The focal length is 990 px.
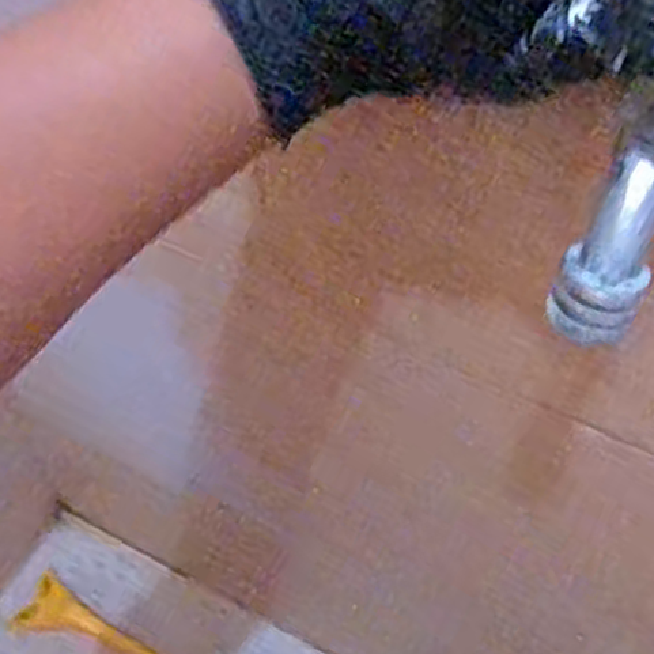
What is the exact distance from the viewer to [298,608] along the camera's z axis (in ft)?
2.649

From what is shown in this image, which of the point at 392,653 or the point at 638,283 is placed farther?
the point at 392,653

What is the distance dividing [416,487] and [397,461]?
0.090ft

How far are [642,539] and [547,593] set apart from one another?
0.088 meters

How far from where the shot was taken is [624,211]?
236mm

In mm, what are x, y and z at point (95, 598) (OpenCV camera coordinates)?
(-195, 230, 819)

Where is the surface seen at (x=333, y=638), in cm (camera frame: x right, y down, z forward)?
(0.6, 25.9, 80.0)

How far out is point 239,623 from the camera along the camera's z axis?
0.803 metres

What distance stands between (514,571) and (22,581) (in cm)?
41.2

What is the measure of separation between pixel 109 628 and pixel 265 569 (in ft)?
0.459

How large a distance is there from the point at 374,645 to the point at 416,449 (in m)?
0.167

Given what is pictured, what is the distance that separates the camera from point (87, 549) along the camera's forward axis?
0.835 m

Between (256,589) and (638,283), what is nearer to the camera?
(638,283)

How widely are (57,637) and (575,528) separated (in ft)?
1.430

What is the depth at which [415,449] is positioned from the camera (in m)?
0.814

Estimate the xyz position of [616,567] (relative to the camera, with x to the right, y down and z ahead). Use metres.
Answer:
(0.228, 0.189, 0.755)

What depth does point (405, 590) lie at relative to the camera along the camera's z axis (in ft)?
2.629

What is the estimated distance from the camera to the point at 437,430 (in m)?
0.810

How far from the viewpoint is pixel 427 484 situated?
2.648ft

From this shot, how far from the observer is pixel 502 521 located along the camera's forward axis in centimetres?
79.6

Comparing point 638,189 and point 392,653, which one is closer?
point 638,189
